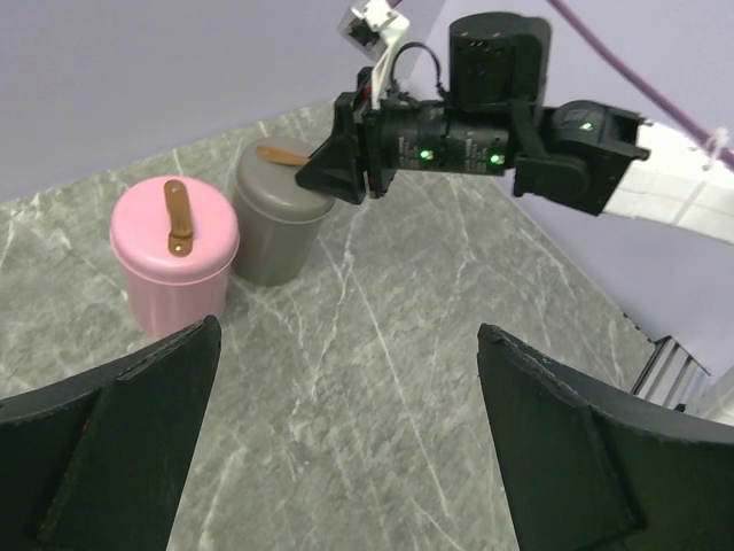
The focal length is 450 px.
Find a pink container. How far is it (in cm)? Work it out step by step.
Pixel: (173, 260)
Endpoints: (123, 268), (239, 232)
Apparent span = √((239 - 123)² + (268 - 232)²) = 121 px
Real span ≈ 10.3 cm
Depth = focal length · real span / apparent span = 450 · 10.3 / 121 = 38.3 cm
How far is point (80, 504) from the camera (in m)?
0.078
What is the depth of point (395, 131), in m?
0.380
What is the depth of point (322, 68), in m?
0.731
